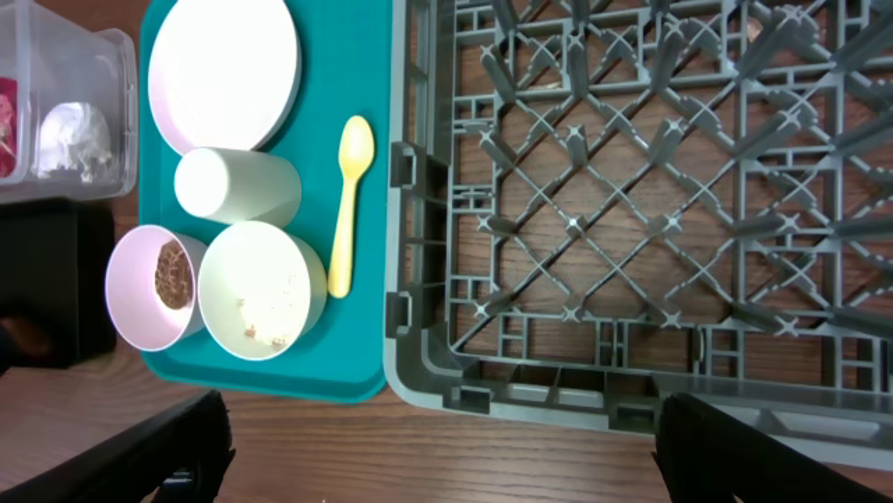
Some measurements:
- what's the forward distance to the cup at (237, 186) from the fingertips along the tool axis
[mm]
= 279
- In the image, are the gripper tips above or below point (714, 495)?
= above
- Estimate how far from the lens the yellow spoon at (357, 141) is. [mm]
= 397
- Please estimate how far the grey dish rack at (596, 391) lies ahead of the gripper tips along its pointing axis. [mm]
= 149
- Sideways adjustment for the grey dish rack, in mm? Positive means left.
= -96
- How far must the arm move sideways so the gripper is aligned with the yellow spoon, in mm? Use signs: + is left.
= 76
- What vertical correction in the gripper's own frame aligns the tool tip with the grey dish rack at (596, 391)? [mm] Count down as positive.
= 127
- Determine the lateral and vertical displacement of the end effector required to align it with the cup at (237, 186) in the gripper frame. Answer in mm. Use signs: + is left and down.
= 167, 34
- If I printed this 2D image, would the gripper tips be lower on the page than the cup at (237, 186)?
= yes
